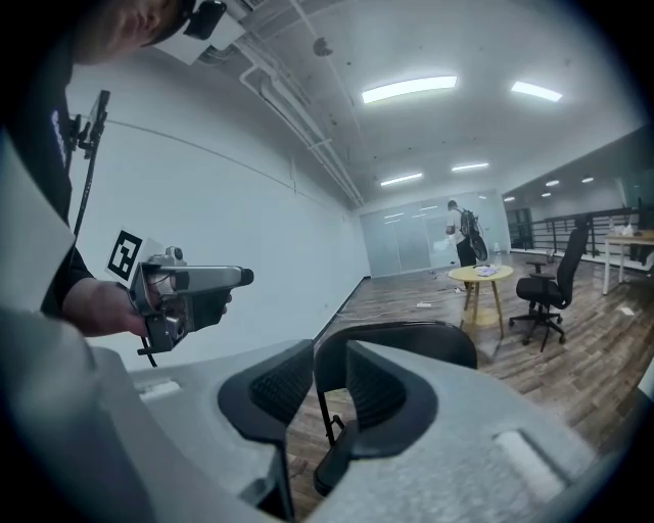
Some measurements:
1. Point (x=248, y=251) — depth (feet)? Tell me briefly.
About 3.9 ft.
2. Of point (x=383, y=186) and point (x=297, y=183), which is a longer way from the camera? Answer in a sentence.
The farther one is point (x=383, y=186).
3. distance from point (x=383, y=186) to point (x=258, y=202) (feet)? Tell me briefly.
Around 15.4 ft, point to point.
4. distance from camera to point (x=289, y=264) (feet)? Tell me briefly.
5.5 ft.
